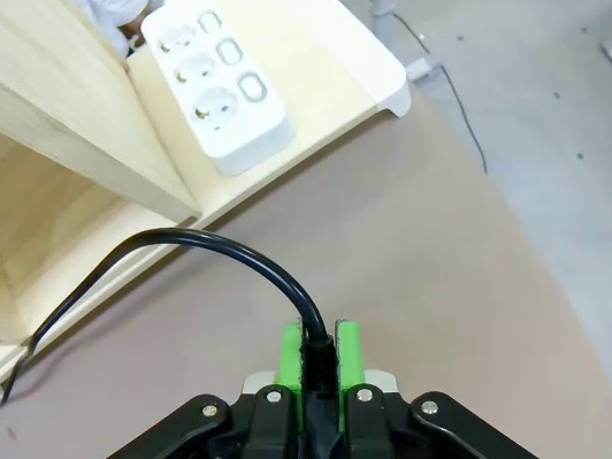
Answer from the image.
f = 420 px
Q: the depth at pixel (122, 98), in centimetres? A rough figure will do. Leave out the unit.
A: 29
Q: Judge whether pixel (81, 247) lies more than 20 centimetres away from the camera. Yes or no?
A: Yes.
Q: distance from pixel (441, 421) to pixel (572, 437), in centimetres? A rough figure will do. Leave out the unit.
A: 34
